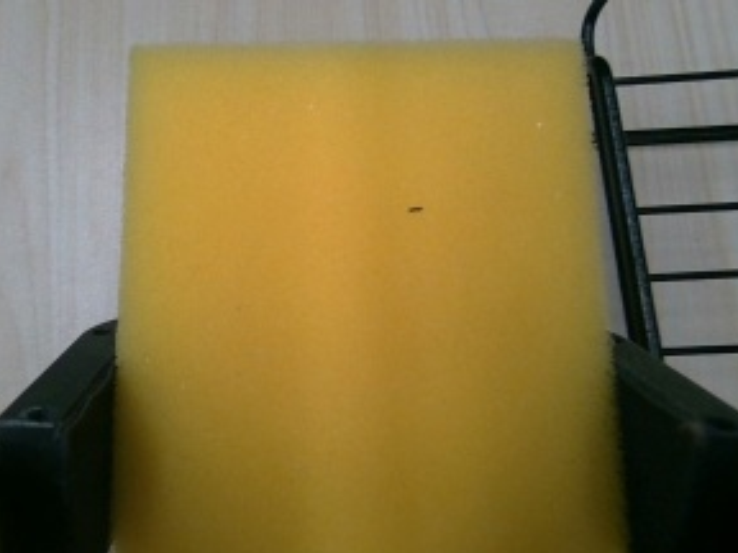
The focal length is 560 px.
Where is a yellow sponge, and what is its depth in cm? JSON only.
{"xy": [365, 439], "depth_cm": 7.6}
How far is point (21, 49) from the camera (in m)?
0.193
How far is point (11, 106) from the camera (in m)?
0.189
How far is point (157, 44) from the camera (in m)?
0.191
